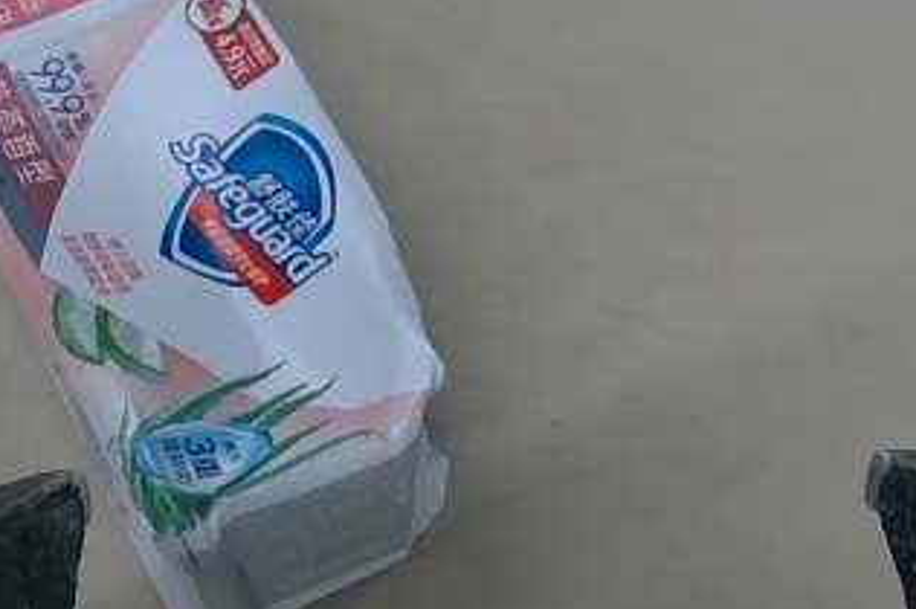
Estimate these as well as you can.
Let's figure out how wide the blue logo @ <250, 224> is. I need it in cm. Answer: A gripper closing on the blue logo @ <250, 224> needs an opening of about 2.3 centimeters.
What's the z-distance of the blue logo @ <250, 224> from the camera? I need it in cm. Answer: The blue logo @ <250, 224> appears at a camera distance of 16.6 centimeters.
